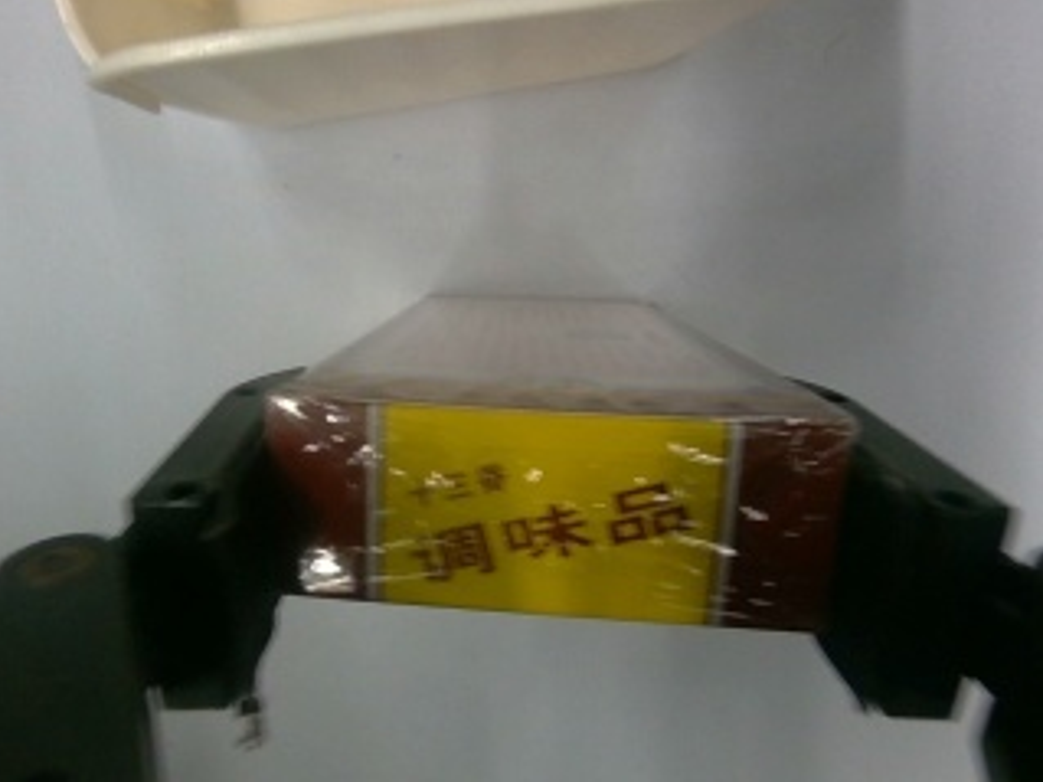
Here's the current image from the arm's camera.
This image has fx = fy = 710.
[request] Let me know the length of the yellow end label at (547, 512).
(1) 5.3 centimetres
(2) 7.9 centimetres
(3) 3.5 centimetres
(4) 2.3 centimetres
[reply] 3
